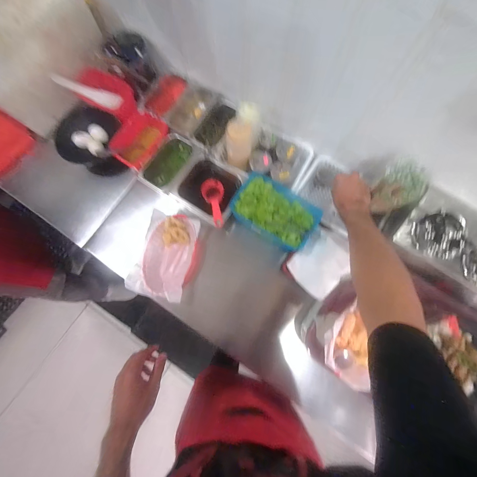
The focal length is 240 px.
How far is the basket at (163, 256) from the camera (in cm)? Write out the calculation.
Opposite edges: (184, 215), (149, 298)
Physical size ~ 24.5 cm
Apparent size = sqrt((184 - 149)**2 + (298 - 215)**2) = 90 px
Distance from the camera = focal length * physical size / apparent size = 240 * 24.5 / 90 = 65.3 cm
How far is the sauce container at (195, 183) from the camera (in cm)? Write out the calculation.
Opposite edges: (182, 178), (230, 215)
Physical size ~ 17.2 cm
Apparent size = sqrt((230 - 182)**2 + (215 - 178)**2) = 61 px
Distance from the camera = focal length * physical size / apparent size = 240 * 17.2 / 61 = 67.7 cm
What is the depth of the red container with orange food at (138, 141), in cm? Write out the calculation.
Opposite edges: (155, 116), (121, 162)
Physical size ~ 16.5 cm
Apparent size = sqrt((155 - 121)**2 + (162 - 116)**2) = 57 px
Distance from the camera = focal length * physical size / apparent size = 240 * 16.5 / 57 = 69.5 cm
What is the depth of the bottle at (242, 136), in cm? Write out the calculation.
Opposite edges: (254, 103), (229, 164)
Physical size ~ 17.0 cm
Apparent size = sqrt((254 - 229)**2 + (164 - 103)**2) = 66 px
Distance from the camera = focal length * physical size / apparent size = 240 * 17.0 / 66 = 61.8 cm
